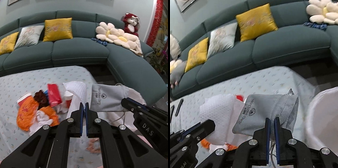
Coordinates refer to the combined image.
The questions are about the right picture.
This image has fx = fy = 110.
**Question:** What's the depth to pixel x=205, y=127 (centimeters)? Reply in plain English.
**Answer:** The camera is separated from pixel x=205, y=127 by 12.5 centimeters.

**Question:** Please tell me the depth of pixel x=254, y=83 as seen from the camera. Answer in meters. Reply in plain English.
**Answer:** From where the picture was taken, pixel x=254, y=83 is about 0.478 meters away.

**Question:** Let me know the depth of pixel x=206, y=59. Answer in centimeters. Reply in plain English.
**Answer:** Pixel x=206, y=59 lies at roughly 126.0 centimeters from the camera.

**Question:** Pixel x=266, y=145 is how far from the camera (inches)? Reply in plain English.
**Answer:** In camera coordinates, pixel x=266, y=145 has a depth of 2.9 inches.

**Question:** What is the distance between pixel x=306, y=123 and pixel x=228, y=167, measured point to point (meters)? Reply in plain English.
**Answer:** As the crow flies, pixel x=306, y=123 to pixel x=228, y=167 is 0.235 meters.

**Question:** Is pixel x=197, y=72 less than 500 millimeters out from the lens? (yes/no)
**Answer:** no

